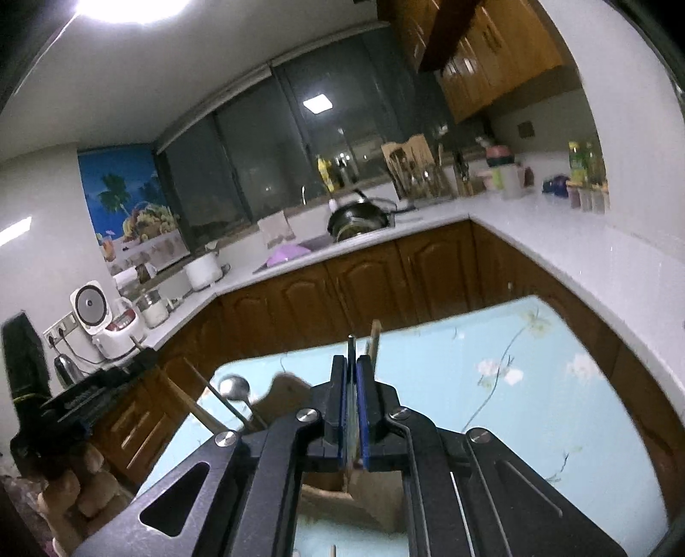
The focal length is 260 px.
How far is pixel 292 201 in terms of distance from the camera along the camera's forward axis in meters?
1.735

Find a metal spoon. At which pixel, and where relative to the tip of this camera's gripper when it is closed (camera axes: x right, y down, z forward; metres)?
(234, 386), offset (-0.114, 0.058, 0.106)

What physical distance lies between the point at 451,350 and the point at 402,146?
1.240 m

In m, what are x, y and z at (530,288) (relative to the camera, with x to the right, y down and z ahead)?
(0.475, -0.010, 0.565)

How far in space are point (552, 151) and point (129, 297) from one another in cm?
235.4

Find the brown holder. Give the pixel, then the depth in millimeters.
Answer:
[373, 493], 151 millimeters

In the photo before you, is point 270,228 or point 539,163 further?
point 270,228

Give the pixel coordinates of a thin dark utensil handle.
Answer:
(351, 345)

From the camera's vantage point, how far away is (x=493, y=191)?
1.160 m

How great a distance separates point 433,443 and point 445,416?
265mm

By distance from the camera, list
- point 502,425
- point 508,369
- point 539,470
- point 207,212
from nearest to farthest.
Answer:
point 539,470 → point 502,425 → point 508,369 → point 207,212

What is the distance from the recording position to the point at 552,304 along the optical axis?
450 mm

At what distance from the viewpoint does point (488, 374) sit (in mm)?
311

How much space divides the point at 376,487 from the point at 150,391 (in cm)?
109.0

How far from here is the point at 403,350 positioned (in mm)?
429

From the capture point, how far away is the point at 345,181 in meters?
1.548

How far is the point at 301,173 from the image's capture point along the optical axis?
5.431 feet

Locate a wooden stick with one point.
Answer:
(376, 336)

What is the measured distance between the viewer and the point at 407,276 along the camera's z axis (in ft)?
3.650

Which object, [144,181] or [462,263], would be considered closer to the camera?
[462,263]

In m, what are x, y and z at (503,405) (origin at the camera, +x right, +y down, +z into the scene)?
(0.190, 0.138, 0.258)
